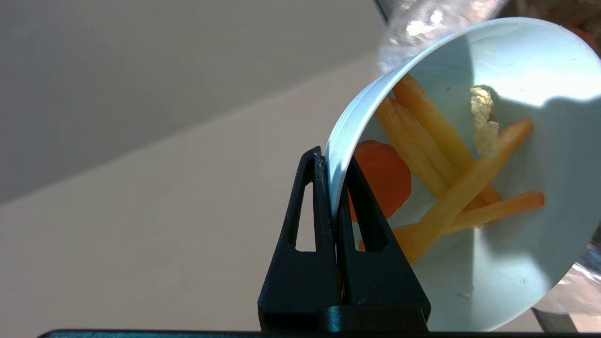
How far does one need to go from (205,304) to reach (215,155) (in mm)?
135

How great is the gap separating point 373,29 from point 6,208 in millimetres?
469

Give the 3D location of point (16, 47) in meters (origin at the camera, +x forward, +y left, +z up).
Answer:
(0.246, 0.231, 0.102)

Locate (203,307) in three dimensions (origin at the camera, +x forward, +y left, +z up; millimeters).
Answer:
(257, 83, -114)

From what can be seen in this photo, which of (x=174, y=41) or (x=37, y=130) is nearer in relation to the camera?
(x=37, y=130)

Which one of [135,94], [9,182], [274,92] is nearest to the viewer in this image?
[9,182]

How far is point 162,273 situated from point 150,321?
0.120 feet

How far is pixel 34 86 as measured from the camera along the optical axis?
0.801ft

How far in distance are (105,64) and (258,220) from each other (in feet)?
0.657

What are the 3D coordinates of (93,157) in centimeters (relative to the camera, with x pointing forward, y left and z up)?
(25.0, 17.2, 1.4)

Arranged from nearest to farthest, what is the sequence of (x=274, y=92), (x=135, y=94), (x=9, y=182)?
(x=9, y=182) < (x=135, y=94) < (x=274, y=92)

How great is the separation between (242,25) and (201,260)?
0.857 feet

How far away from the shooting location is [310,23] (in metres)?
0.398

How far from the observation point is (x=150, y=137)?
27.4 centimetres

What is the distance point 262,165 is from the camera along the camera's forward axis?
317 millimetres

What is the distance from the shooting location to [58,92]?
0.823 feet

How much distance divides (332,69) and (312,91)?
5.0 cm

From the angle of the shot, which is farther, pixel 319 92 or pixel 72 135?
pixel 319 92

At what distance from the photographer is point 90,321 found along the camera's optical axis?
8.72 inches

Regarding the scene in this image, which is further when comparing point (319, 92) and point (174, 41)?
point (319, 92)

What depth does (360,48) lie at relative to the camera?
1.413ft

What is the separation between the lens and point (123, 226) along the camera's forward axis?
247mm

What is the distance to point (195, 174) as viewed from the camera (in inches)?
11.14
